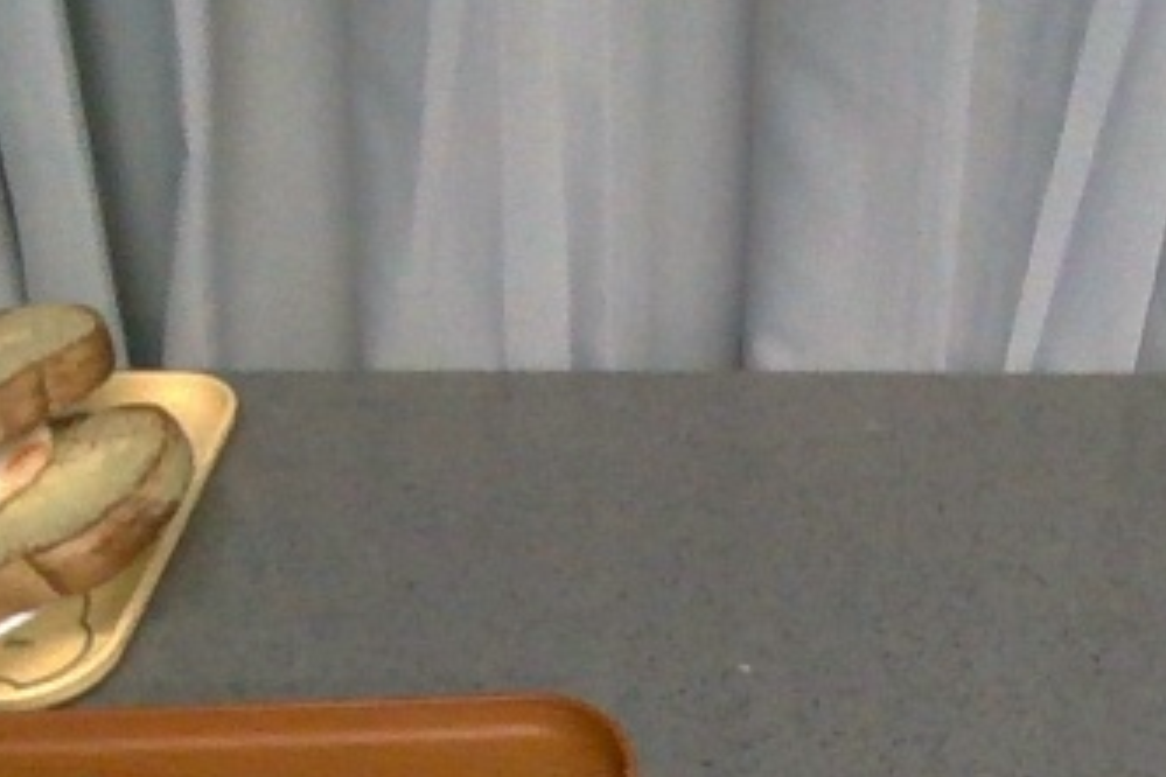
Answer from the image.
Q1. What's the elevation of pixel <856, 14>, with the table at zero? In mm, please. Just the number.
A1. 175

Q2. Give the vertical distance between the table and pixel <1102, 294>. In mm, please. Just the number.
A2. 48

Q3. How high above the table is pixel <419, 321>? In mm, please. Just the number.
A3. 28

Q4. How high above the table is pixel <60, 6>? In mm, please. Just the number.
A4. 174

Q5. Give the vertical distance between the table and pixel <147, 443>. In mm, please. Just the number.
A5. 65

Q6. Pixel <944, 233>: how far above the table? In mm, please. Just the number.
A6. 80

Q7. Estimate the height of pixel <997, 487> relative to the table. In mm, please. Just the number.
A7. 0

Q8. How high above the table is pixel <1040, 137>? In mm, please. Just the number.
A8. 123

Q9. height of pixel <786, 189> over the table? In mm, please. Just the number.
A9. 96

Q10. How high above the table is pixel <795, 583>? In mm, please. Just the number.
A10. 0

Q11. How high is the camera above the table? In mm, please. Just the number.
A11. 319

